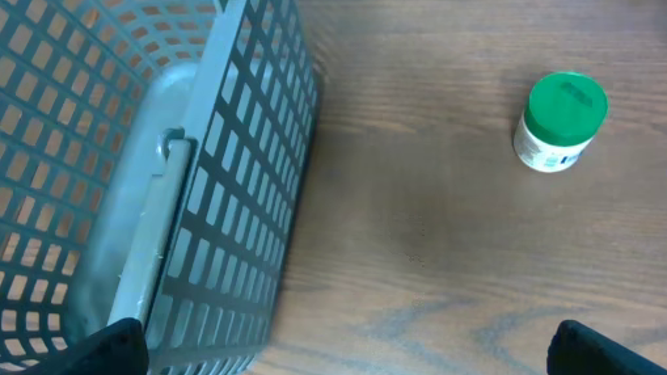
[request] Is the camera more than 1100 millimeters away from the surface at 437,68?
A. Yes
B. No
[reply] B.
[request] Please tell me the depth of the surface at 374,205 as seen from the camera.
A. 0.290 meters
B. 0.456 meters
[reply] B.
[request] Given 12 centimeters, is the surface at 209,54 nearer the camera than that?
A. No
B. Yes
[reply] A.
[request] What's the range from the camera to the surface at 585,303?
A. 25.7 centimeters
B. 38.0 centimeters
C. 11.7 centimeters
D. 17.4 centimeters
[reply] B.
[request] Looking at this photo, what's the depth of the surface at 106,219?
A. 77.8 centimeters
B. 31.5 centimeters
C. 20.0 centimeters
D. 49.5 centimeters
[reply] D.
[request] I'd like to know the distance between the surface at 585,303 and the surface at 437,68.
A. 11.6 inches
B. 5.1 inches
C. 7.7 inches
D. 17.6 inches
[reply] A.
